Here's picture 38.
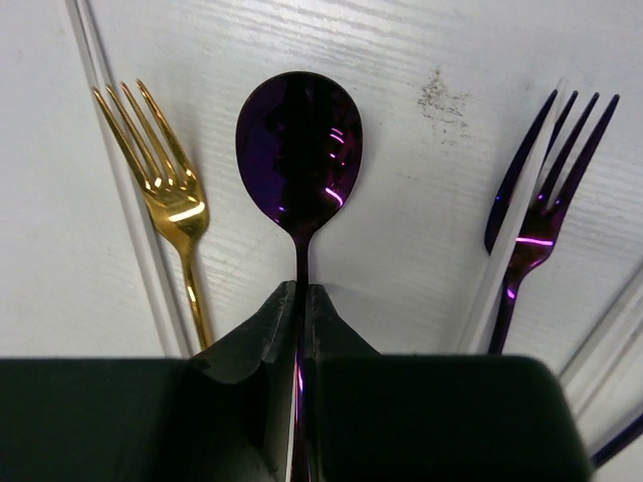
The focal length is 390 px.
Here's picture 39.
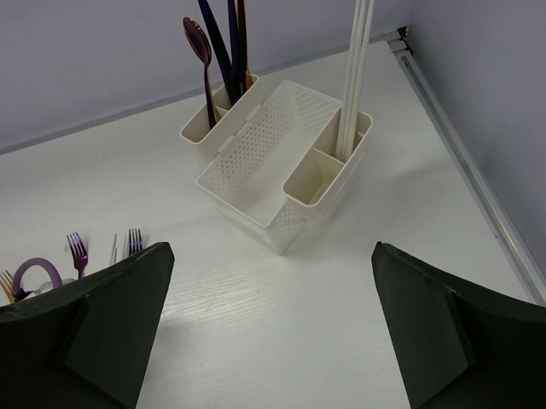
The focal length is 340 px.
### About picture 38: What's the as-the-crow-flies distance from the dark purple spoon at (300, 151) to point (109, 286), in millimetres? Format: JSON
{"answer_mm": 105}

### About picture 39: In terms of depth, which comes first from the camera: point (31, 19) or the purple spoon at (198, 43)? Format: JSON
{"answer": "purple spoon at (198, 43)"}

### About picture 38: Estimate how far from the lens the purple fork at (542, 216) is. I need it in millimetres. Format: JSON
{"answer_mm": 129}

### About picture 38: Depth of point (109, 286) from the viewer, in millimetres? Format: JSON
{"answer_mm": 166}

